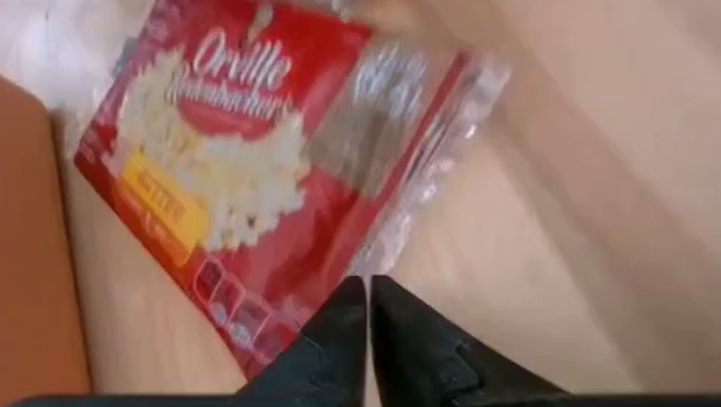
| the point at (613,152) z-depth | 11.0 centimetres |
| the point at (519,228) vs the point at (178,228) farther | the point at (178,228) |
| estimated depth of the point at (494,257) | 11.7 centimetres |
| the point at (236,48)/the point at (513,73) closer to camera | the point at (513,73) |
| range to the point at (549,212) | 11.3 centimetres |
